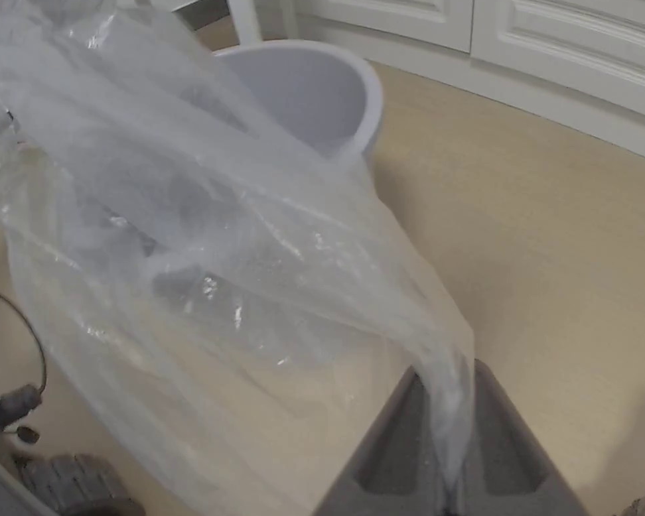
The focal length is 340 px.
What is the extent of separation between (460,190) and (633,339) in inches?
11.32

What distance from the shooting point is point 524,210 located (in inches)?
15.29

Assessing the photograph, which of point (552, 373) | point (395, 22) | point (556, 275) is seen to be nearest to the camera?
point (552, 373)

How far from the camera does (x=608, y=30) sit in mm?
279

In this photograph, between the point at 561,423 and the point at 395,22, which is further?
the point at 395,22

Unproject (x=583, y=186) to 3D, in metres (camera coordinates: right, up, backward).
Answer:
(0.360, 0.089, -0.380)

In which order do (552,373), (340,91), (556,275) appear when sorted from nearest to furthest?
(340,91) < (552,373) < (556,275)

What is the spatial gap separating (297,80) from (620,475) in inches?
18.11

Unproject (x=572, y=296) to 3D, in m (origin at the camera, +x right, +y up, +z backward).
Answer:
(0.265, -0.055, -0.313)

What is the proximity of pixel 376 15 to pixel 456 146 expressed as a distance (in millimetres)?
335

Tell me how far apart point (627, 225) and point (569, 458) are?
11.90 inches

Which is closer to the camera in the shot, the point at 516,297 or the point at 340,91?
the point at 340,91

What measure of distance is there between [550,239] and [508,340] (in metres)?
0.145

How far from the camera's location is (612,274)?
1.010 feet

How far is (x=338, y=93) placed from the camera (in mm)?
258

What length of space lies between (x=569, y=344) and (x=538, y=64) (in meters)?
0.418

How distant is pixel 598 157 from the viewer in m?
0.397

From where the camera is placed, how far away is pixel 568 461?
9.45 inches

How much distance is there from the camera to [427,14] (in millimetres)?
484

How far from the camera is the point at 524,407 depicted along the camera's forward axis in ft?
0.913

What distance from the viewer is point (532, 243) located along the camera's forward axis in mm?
362

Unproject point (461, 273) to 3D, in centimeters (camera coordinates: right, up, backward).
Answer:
(15.3, -2.1, -36.9)

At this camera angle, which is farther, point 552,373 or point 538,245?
point 538,245
